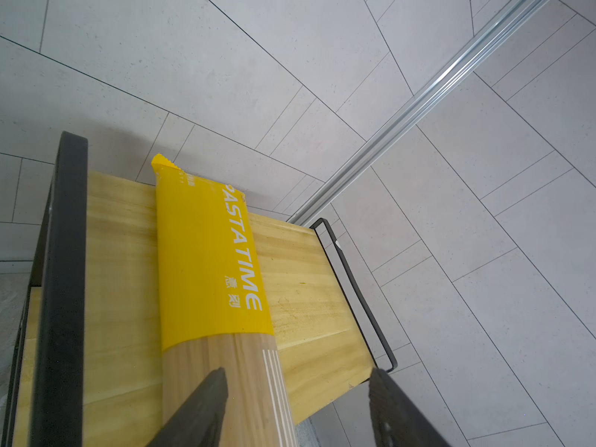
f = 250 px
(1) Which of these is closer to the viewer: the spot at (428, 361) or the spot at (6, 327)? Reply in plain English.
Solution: The spot at (6, 327) is closer to the camera.
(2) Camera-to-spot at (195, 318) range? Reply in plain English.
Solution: Depth: 145 mm.
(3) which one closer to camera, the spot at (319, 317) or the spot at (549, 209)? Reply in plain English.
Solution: The spot at (319, 317) is closest.
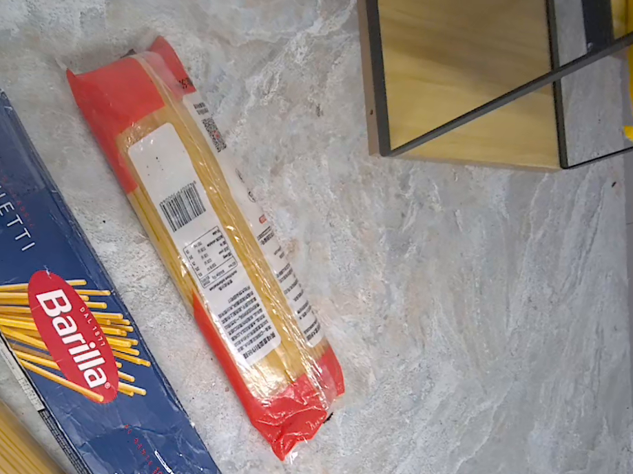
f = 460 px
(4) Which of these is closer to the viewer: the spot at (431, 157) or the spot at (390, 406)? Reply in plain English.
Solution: The spot at (390, 406) is closer to the camera.
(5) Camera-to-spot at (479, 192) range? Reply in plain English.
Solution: Depth: 595 mm.
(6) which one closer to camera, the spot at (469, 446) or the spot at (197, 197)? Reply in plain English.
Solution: The spot at (197, 197) is closest.
